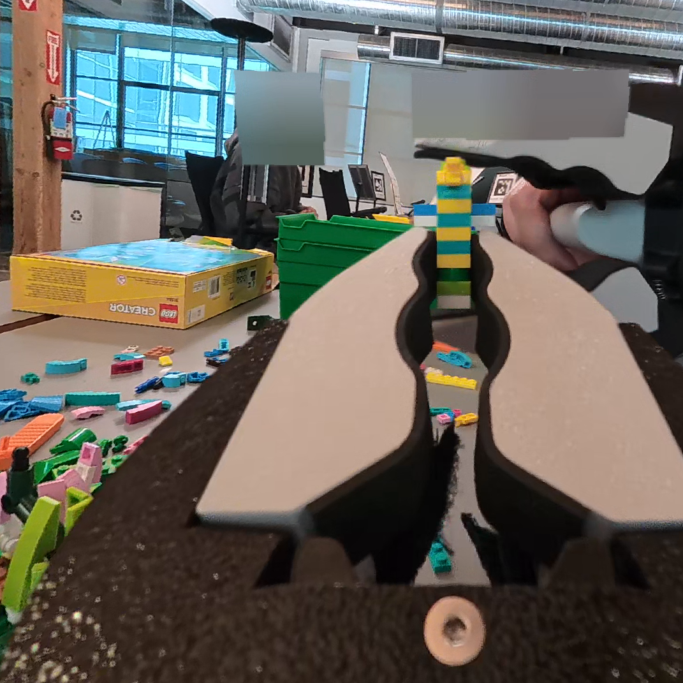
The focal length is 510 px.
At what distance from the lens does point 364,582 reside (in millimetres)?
222

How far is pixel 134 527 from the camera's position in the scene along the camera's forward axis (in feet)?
0.236

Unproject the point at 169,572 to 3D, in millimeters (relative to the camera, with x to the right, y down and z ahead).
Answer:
(-17, 25, 67)

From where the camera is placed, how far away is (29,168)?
3497 millimetres

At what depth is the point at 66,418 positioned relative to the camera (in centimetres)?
39.5

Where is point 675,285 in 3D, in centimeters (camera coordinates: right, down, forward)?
(12.6, -2.0, 16.9)

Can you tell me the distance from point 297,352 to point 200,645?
45 mm

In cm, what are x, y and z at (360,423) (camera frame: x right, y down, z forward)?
(0.4, 1.1, 7.8)

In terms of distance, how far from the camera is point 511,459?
7.0 cm

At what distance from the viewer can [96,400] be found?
0.412 m

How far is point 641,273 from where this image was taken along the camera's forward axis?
16.1 centimetres

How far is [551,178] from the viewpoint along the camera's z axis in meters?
0.152

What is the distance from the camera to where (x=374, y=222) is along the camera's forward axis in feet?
2.452
